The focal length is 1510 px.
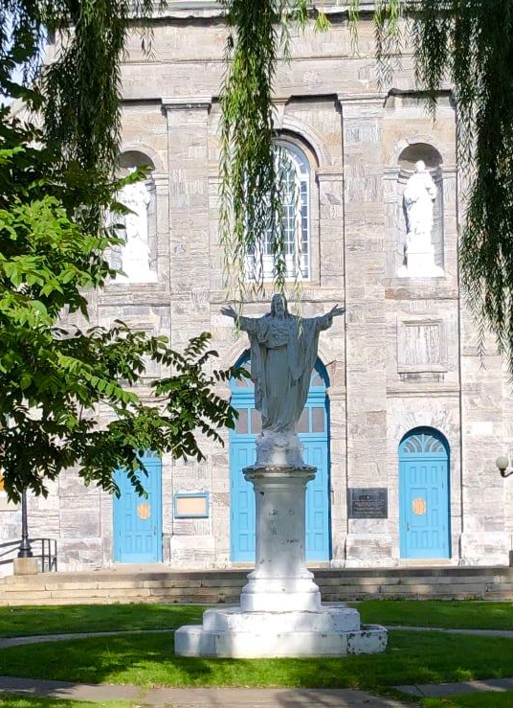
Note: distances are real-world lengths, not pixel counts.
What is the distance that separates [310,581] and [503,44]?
271 inches

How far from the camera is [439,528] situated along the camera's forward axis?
107ft

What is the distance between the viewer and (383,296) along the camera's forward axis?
32809 mm

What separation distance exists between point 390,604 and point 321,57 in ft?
42.4

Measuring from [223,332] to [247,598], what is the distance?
16.3 meters

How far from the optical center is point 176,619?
22766 millimetres

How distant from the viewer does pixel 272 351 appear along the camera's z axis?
17.8 metres

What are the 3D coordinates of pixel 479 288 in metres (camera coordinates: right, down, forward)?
(2.14, -0.63, 14.58)

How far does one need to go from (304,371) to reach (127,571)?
14.1m

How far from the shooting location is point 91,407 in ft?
28.8

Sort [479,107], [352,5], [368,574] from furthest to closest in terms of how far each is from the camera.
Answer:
[368,574] → [479,107] → [352,5]

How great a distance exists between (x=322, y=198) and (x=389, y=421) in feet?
16.7

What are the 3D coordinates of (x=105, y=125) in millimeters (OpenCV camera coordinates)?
(-1067, -1613, 10661)

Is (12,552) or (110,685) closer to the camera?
(110,685)

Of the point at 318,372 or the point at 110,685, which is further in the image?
the point at 318,372

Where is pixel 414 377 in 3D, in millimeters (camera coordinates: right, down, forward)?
(3423, 513, 32730)

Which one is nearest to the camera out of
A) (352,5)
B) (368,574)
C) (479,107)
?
(352,5)

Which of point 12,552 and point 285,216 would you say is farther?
point 12,552

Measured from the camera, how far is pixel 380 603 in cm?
2606

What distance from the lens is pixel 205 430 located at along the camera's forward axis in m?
11.2

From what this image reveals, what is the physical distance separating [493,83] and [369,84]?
66.3 ft

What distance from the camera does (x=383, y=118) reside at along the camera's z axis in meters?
33.1

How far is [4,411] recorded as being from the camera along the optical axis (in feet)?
27.1
